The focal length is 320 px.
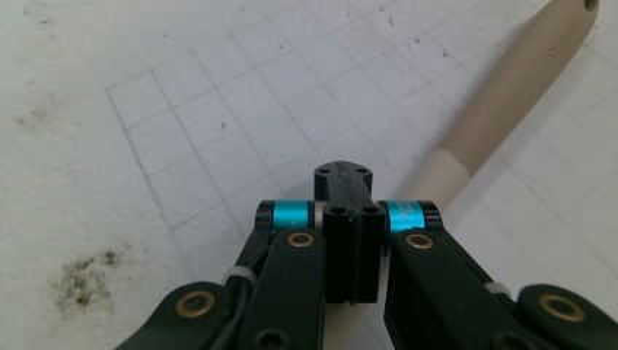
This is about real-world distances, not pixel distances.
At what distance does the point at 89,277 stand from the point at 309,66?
11.6 cm

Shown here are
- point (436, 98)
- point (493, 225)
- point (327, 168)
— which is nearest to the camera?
point (327, 168)

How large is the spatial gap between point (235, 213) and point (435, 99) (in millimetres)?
94

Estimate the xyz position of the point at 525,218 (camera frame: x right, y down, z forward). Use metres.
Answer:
(0.078, 0.016, 0.114)

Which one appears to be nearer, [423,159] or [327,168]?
[327,168]

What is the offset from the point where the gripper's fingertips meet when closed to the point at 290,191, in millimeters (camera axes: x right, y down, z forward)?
(-16, -1, 3)

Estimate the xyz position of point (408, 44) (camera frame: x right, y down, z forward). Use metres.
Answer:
(0.046, -0.061, 0.147)

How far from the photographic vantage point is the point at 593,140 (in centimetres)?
12.7

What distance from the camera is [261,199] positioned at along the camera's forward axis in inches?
4.54

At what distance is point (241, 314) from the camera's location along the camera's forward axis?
5.3 centimetres

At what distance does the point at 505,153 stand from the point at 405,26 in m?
0.075

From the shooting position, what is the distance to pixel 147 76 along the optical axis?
0.451ft

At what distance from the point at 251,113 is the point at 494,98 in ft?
0.297

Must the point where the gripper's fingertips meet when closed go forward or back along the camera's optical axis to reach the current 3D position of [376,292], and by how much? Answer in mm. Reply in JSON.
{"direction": "back", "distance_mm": 40}

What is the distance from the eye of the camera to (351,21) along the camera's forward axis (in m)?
0.152

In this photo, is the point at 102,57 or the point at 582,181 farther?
the point at 102,57

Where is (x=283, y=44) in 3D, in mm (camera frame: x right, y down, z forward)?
(-12, -60, 146)

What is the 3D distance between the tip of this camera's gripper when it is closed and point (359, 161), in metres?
0.018

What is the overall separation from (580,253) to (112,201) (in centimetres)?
16.6

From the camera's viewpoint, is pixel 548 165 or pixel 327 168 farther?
pixel 548 165

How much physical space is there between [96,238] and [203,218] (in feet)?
0.121

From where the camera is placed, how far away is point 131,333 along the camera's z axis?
0.097 m

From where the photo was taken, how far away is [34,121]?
0.127 metres

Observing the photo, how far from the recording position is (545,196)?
11.7cm

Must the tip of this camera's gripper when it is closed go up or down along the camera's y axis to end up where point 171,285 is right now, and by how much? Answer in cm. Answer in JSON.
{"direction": "down", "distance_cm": 2.9}

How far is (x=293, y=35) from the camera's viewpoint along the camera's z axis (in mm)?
148

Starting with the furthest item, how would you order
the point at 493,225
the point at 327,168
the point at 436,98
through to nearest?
the point at 436,98 → the point at 493,225 → the point at 327,168
